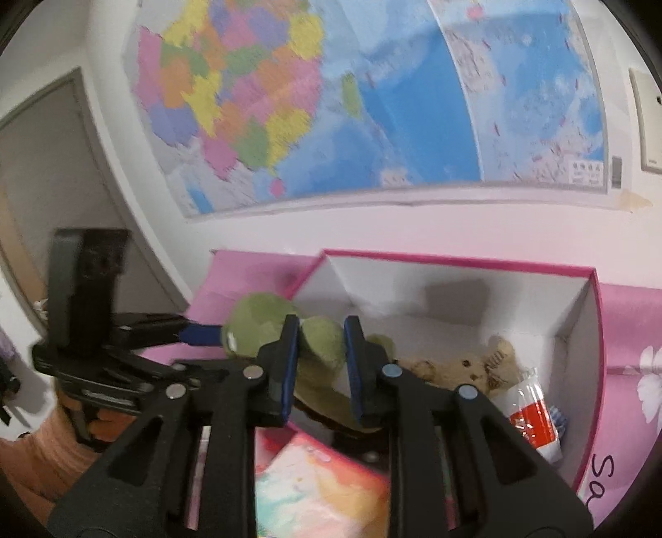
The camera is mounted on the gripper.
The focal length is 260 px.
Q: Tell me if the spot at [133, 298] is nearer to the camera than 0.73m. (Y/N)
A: N
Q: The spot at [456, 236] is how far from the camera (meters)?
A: around 0.241m
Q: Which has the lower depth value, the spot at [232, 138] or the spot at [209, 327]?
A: the spot at [209, 327]
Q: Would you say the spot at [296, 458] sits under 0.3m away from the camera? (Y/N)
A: Y
